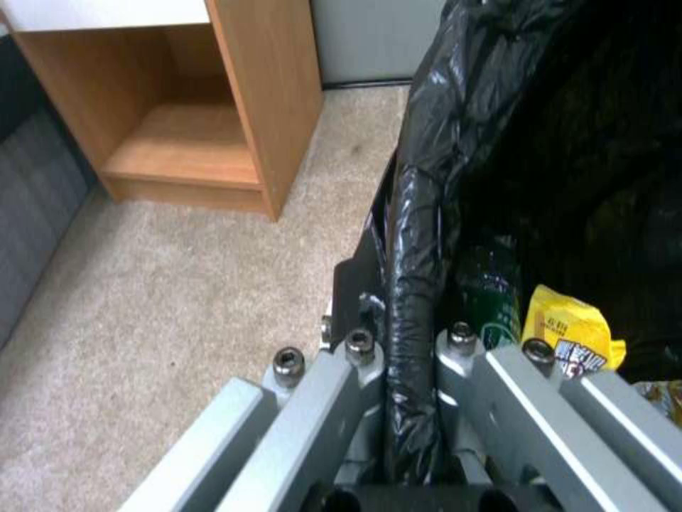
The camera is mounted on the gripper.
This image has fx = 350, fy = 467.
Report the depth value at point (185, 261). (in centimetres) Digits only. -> 60
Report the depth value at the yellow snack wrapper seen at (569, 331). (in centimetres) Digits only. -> 24
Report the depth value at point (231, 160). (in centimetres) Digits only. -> 64
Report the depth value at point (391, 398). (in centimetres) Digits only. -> 9
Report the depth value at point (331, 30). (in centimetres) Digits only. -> 80
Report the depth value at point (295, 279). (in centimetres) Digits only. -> 55
